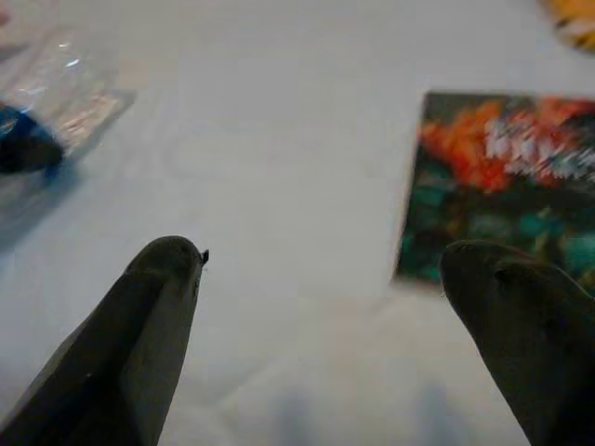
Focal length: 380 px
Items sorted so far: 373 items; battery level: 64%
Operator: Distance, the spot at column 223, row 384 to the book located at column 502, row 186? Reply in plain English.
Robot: Roughly 22.5 centimeters in a straight line.
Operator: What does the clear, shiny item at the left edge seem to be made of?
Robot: Clear plastic
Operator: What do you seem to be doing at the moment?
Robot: Reaching over items with an open gripper
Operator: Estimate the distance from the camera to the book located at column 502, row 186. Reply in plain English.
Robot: About 26.0 centimeters from the camera.
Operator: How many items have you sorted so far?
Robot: I have sorted 373 items so far.
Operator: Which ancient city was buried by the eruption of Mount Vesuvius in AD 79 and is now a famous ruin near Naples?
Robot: The city was Pompeii.
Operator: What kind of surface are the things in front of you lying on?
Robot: A plain whitish surface
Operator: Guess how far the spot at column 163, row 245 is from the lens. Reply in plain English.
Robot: The spot at column 163, row 245 sits about 8.9 centimeters away.
